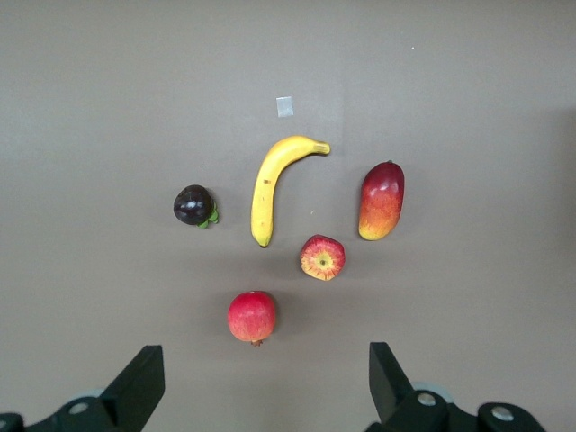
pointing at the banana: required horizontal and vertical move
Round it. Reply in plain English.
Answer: Move the gripper 1 cm right and 14 cm up.
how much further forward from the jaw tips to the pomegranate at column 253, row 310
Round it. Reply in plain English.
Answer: That'd be 36 cm.
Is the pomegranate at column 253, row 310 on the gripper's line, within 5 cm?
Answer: no
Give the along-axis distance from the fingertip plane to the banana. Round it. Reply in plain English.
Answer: I'd say 38 cm.
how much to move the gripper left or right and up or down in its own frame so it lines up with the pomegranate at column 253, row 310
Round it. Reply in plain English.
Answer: The in-plane displacement from the gripper axis to the pomegranate at column 253, row 310 amounts to 5 cm left and 11 cm down.
